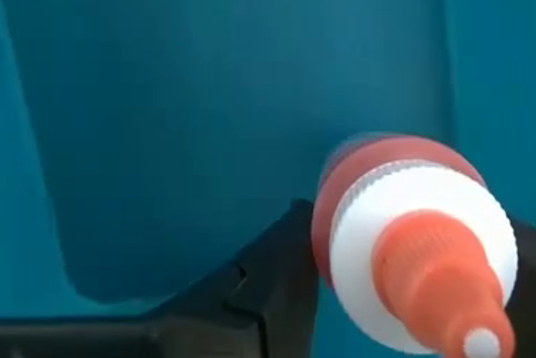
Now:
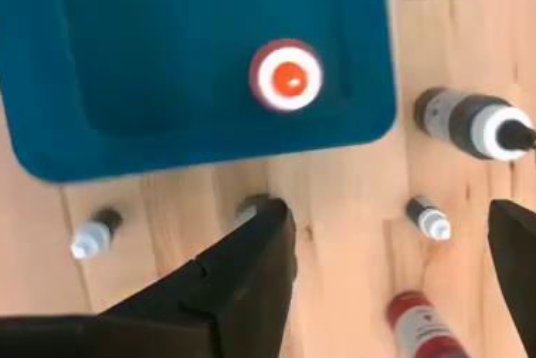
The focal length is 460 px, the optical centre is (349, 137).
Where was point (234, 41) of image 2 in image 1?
[290, 151]
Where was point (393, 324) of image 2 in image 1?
out of view
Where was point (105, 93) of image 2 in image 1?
[99, 236]
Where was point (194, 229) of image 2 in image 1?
out of view
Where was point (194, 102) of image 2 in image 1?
[231, 243]
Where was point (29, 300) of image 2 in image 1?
out of view
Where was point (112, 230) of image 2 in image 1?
out of view
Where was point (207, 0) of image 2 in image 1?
[249, 92]
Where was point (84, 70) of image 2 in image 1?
[67, 204]
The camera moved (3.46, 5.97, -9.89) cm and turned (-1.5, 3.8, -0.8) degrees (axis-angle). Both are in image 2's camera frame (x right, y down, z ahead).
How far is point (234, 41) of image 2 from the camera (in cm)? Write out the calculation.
In image 1: (290, 151)
Lens distortion: small
Corrected for the turn = (290, 151) rotated by (1.5, -3.8, 0.8) degrees = (259, 138)
Disparity in y = 138 - 41 = 97 px
Pixels from centre = 138 - 137 = 1 px
Depth = (focal length · move down - pixels from centre · move ahead) / disparity = (460 · 5.97 - 1 · (-9.89)) / 97 = (2746.2 - (-9.89)) / 97 = 2756.09 / 97 = 28.4 cm
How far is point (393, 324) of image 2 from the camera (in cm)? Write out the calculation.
In image 1: out of view, so can't triangulate
Depth ≈ 32.3 cm
